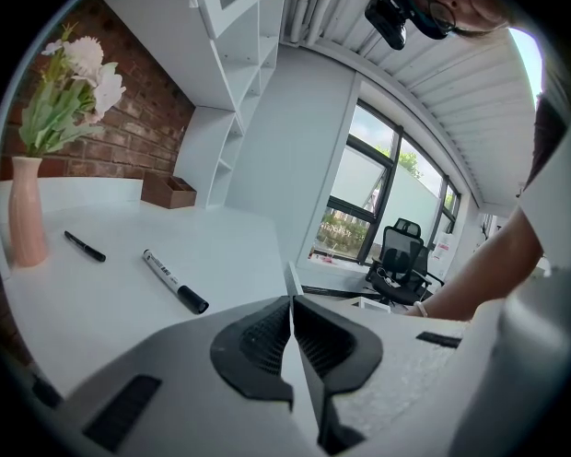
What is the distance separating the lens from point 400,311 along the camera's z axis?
1473 millimetres

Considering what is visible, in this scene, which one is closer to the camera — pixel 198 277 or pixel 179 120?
pixel 198 277

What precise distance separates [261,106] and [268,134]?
310 mm

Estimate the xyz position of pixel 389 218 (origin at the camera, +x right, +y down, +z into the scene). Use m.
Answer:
(1.580, -0.148, 1.825)

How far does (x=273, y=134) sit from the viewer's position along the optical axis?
1.15 m

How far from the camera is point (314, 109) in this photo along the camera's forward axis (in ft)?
3.73

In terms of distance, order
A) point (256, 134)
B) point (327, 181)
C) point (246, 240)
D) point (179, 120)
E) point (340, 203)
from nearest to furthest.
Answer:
point (246, 240), point (179, 120), point (256, 134), point (327, 181), point (340, 203)

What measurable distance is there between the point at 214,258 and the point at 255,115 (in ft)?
4.61

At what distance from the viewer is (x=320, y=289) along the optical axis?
1583 mm

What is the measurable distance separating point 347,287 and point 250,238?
65.54 inches

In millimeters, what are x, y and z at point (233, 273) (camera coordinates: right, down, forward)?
(-95, 81, 238)

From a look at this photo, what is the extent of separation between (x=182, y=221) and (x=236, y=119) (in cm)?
60.6

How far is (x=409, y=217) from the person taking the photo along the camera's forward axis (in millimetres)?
1890

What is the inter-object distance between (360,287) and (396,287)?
0.55 m

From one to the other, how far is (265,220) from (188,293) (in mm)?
749

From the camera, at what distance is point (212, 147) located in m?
0.59

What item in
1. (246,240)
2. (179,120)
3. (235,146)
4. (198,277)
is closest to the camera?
(198,277)

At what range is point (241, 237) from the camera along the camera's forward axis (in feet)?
1.44

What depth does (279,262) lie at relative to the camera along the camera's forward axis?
35.2cm

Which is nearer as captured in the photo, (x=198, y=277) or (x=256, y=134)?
(x=198, y=277)

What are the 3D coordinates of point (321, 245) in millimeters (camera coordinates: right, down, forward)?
(481, 227, 1797)

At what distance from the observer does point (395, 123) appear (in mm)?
1511

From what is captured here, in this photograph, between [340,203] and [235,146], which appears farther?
[340,203]
